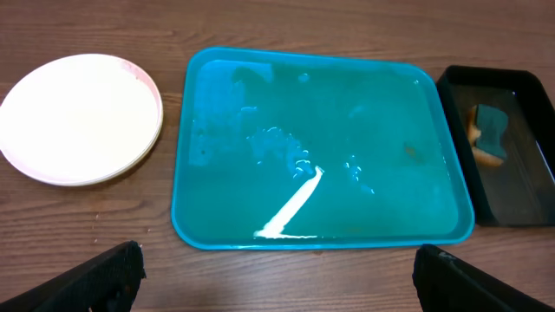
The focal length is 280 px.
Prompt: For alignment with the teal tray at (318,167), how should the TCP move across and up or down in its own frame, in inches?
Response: 2.2 inches right, 4.6 inches down

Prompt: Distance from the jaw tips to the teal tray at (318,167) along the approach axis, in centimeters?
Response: 28.1 centimeters

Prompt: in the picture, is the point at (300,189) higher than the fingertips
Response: yes

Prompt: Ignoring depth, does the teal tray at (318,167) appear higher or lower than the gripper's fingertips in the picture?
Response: higher

